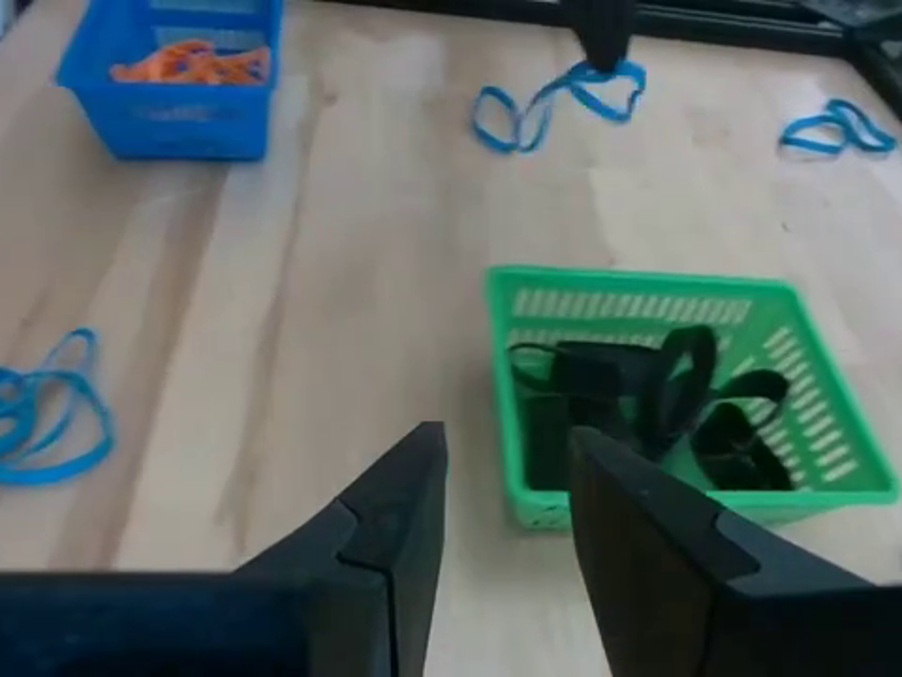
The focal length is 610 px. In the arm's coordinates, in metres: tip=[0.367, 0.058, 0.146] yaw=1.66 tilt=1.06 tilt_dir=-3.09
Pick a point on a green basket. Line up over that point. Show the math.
Green basket: at (553, 303)
Going straight down, the gripper lands at: (457, 655)
Gap right in the image ≈ 0.043 m
Gap up in the image ≈ 0.143 m
Image right, in the arm's axes = (cos(yaw), sin(yaw)) = (cos(1.66), sin(1.66)) = (-0.089, 0.996)
Image up, in the arm's axes = (-sin(yaw), cos(yaw)) = (-0.996, -0.089)
Move = gap right · image right + gap up · image up = 0.043 · (-0.089, 0.996) + 0.143 · (-0.996, -0.089) = (-0.146, 0.030) m
Target = tip + move = (0.367, 0.058) + (-0.146, 0.030) = (0.221, 0.088) m
Distance to move = √((-0.146)² + 0.030²) = 0.149 m
Lined up before moving (within 0.02 m)? 0.149 ≥ 0.02, so no
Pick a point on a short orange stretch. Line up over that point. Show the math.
Short orange stretch: at (190, 64)
Going straight down, the gripper lands at: (457, 655)
Gap right in the image ≈ -0.178 m
Gap up in the image ≈ 0.337 m
Image right, in the arm's axes = (cos(yaw), sin(yaw)) = (cos(1.66), sin(1.66)) = (-0.089, 0.996)
Image up, in the arm's axes = (-sin(yaw), cos(yaw)) = (-0.996, -0.089)
Move = gap right · image right + gap up · image up = -0.178 · (-0.089, 0.996) + 0.337 · (-0.996, -0.089) = (-0.320, -0.207) m
Target = tip + move = (0.367, 0.058) + (-0.320, -0.207) = (0.047, -0.149) m
Distance to move = √((-0.320)² + (-0.207)²) = 0.381 m
Lined up before moving (within 0.02 m)? 0.381 ≥ 0.02, so no
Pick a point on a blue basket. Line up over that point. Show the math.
Blue basket: at (156, 121)
Going straight down, the gripper lands at: (457, 655)
Gap right in the image ≈ -0.175 m
Gap up in the image ≈ 0.264 m
Image right, in the arm's axes = (cos(yaw), sin(yaw)) = (cos(1.66), sin(1.66)) = (-0.089, 0.996)
Image up, in the arm's axes = (-sin(yaw), cos(yaw)) = (-0.996, -0.089)
Move = gap right · image right + gap up · image up = -0.175 · (-0.089, 0.996) + 0.264 · (-0.996, -0.089) = (-0.247, -0.198) m
Target = tip + move = (0.367, 0.058) + (-0.247, -0.198) = (0.120, -0.140) m
Distance to move = √((-0.247)² + (-0.198)²) = 0.317 m
Lined up before moving (within 0.02 m)? 0.317 ≥ 0.02, so no
